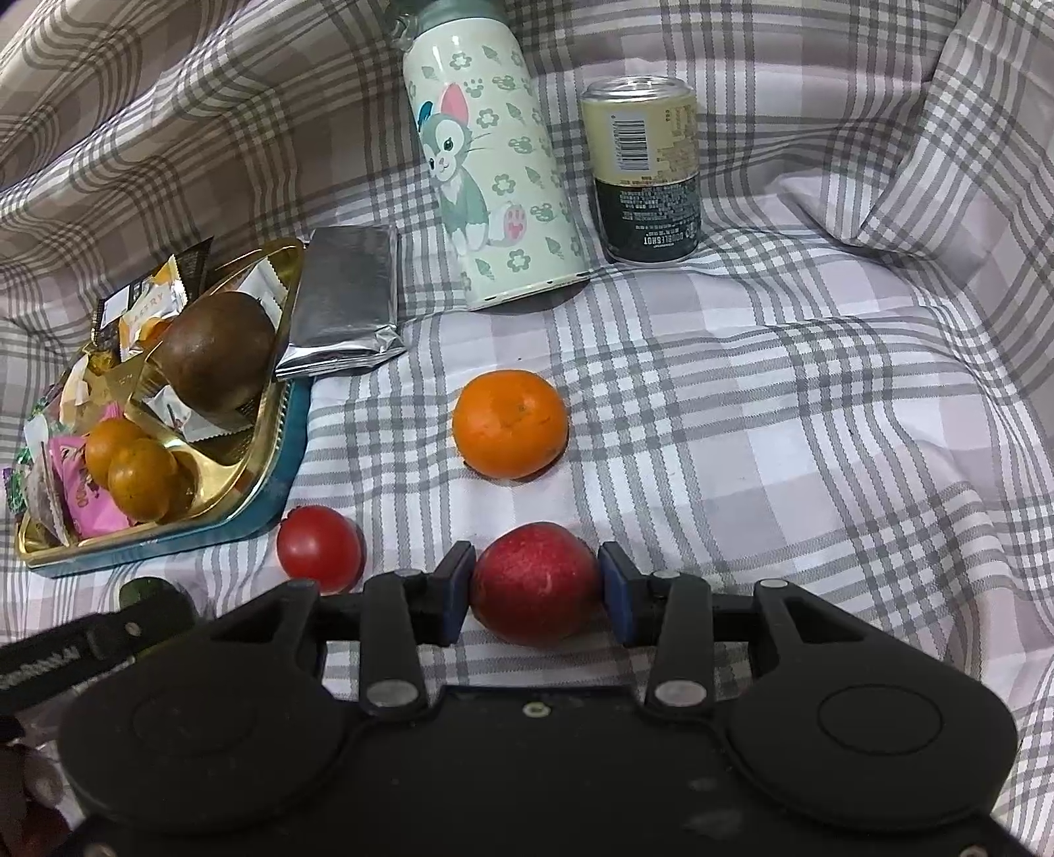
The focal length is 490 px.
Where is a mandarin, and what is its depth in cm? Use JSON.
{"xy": [509, 422], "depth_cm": 17.3}
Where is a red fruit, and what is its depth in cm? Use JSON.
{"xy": [535, 584], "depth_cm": 11.8}
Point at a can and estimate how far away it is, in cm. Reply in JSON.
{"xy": [646, 165], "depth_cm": 20.2}
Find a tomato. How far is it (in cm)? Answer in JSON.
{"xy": [320, 548], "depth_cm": 16.6}
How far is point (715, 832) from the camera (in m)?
0.034
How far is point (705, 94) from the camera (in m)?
0.204
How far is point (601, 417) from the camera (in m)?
0.196
